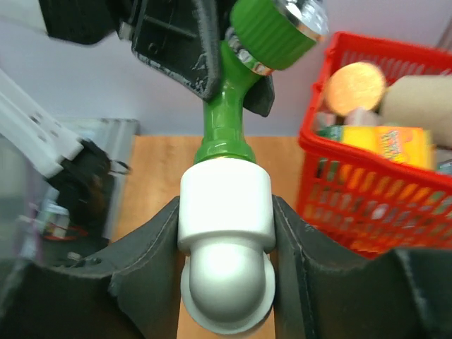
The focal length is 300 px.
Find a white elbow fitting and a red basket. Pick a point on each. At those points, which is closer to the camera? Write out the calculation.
White elbow fitting: at (225, 239), depth ≈ 10.0 cm
Red basket: at (414, 207), depth ≈ 39.1 cm
Depths: 10.0 < 39.1
Closer to the camera: white elbow fitting
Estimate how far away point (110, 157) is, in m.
0.660
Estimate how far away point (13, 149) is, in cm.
64.6
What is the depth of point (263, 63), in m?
0.132
